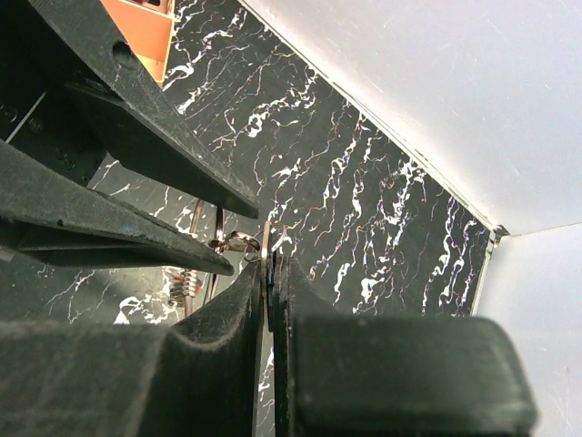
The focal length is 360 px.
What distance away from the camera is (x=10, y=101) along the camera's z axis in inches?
4.42

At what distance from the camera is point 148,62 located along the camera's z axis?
19.57 inches

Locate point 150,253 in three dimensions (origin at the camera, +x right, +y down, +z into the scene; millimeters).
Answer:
(-58, 13, 146)

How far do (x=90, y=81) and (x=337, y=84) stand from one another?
606 mm

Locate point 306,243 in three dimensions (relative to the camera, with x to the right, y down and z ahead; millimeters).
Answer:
(22, 33, 552)

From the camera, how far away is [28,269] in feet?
1.258

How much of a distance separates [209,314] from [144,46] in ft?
1.651

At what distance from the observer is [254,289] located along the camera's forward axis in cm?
11.0

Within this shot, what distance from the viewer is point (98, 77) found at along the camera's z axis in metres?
0.112

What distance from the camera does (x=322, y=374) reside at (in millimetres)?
36

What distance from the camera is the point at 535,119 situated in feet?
1.911

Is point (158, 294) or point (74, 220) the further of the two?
point (158, 294)

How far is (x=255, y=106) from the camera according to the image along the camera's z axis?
1.864 ft

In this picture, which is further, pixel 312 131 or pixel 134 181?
pixel 312 131

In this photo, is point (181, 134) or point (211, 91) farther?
point (211, 91)

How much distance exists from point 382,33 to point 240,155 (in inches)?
12.16

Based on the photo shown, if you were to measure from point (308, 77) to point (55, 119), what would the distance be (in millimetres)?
561

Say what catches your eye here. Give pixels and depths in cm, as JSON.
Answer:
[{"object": "orange organizer", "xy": [150, 24], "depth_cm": 44.1}]
